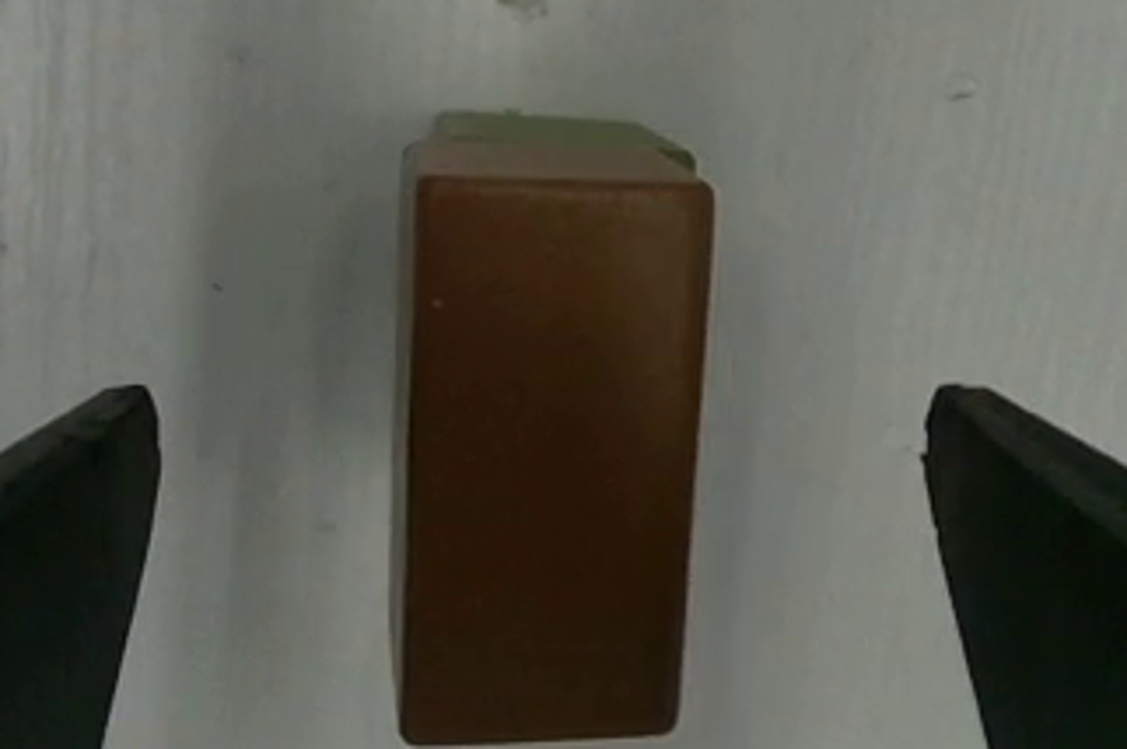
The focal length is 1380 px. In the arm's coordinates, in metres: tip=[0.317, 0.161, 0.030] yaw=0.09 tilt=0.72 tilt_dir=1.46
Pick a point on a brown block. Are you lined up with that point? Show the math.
Brown block: at (551, 453)
Spot straight below the gripper: (547, 376)
Error right in the image ≈ -0.002 m
Error up in the image ≈ -0.004 m
Image right, in the arm's axes = (cos(yaw), sin(yaw)) = (cos(0.09), sin(0.09)) = (0.996, 0.090)
Image up, in the arm's axes = (-sin(yaw), cos(yaw)) = (-0.090, 0.996)
Move = error right × image right + error up × image up = -0.002 × (0.996, 0.090) + (-0.004) × (-0.090, 0.996) = (-0.002, -0.004) m
Target = tip + move = (0.317, 0.161) + (-0.002, -0.004) = (0.315, 0.157) m
Distance to move = √((-0.002)² + (-0.004)²) = 0.004 m
Lined up (within 0.02 m)? 0.004 < 0.02, so yes
